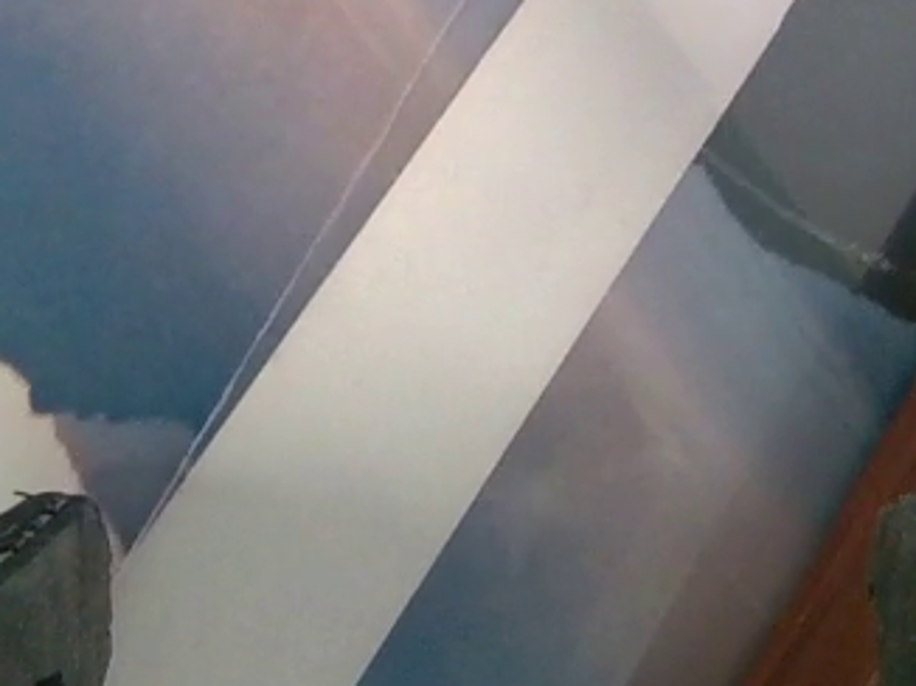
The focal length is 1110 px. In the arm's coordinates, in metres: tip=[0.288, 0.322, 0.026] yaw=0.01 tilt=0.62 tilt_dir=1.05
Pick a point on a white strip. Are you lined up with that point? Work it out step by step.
White strip: at (650, 74)
Going straight down, the gripper lands at: (444, 528)
Gap right in the picture ≈ 0.022 m
Gap up in the picture ≈ 0.046 m
Picture right, in the arm's axes = (cos(yaw), sin(yaw)) = (cos(0.01), sin(0.01)) = (1.000, 0.010)
Picture up, in the arm's axes = (-sin(yaw), cos(yaw)) = (-0.010, 1.000)
Move = gap right * picture right + gap up * picture up = 0.022 * (1.000, 0.010) + 0.046 * (-0.010, 1.000) = (0.022, 0.046) m
New position = tip + move = (0.288, 0.322) + (0.022, 0.046) = (0.310, 0.368) m
Distance to move = sqrt(0.022^2 + 0.046^2) = 0.051 m
Lined up (within 0.02 m)? 0.051 >= 0.02, so no
